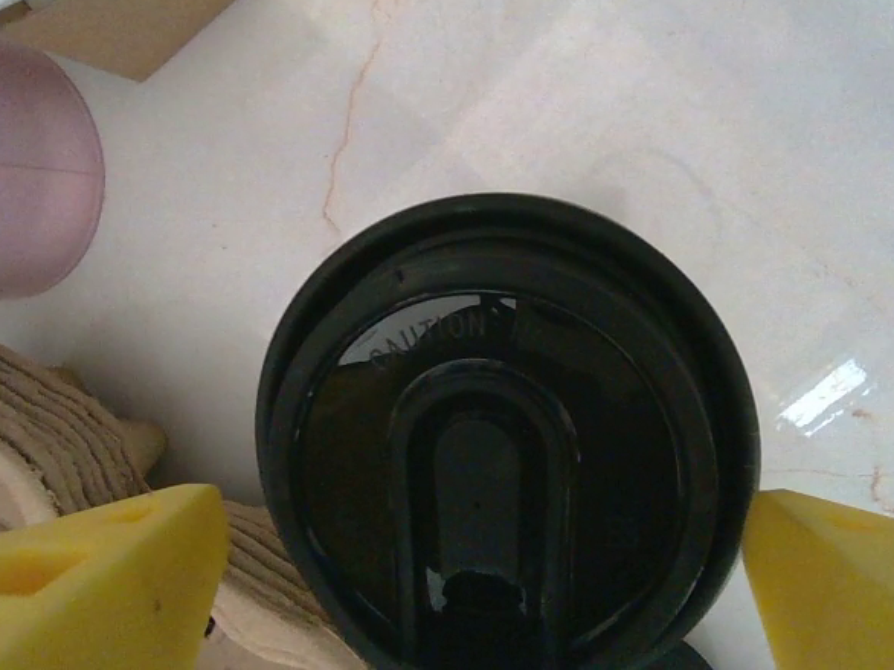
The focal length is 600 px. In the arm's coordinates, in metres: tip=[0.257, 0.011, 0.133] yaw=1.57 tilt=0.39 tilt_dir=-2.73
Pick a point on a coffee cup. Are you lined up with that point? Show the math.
Coffee cup: at (496, 441)
Where the gripper would land: (486, 518)
Offset right in the image ~ 0.002 m
Offset up in the image ~ 0.013 m
Image right, in the arm's axes = (cos(yaw), sin(yaw)) = (cos(1.57), sin(1.57)) = (0.001, 1.000)
Image up, in the arm's axes = (-sin(yaw), cos(yaw)) = (-1.000, 0.001)
Move = offset right * image right + offset up * image up = 0.002 * (0.001, 1.000) + 0.013 * (-1.000, 0.001) = (-0.013, 0.002) m
Goal = tip + move = (0.257, 0.011) + (-0.013, 0.002) = (0.244, 0.013) m
Length of the move = sqrt((-0.013)**2 + 0.002**2) = 0.013 m
Lined up (within 0.02 m)? 0.013 < 0.02, so yes
